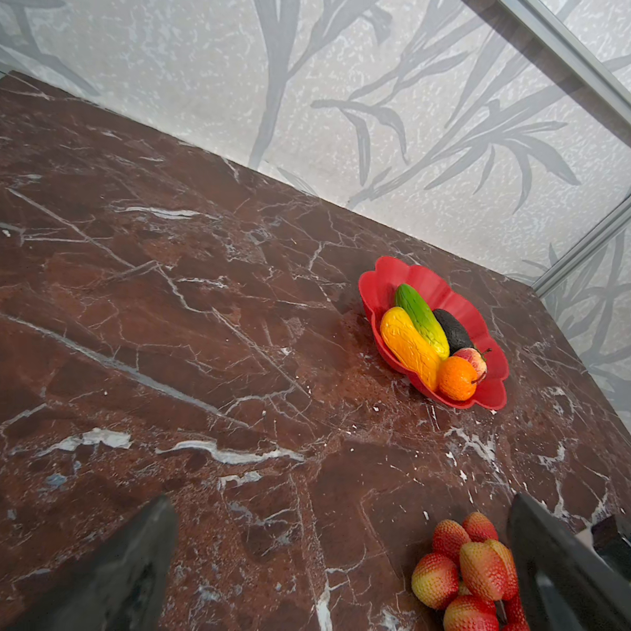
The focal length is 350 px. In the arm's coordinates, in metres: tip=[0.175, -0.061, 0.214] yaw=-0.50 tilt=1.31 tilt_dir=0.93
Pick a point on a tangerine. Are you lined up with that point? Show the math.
Tangerine: at (456, 373)
Where the gripper would land if lowered straight down: below the picture
Error right in the picture ~ 0.242 m
Error up in the picture ~ 0.229 m
Picture right, in the arm's axes = (cos(yaw), sin(yaw)) = (cos(-0.50), sin(-0.50)) = (0.878, -0.479)
Picture up, in the arm's axes = (-sin(yaw), cos(yaw)) = (0.479, 0.878)
Move = error right * picture right + error up * picture up = 0.242 * (0.878, -0.479) + 0.229 * (0.479, 0.878) = (0.322, 0.085) m
New position = tip + move = (0.175, -0.061) + (0.322, 0.085) = (0.497, 0.024) m
Distance to move = sqrt(0.322**2 + 0.085**2) = 0.333 m
Lined up (within 0.02 m)? 0.333 >= 0.02, so no
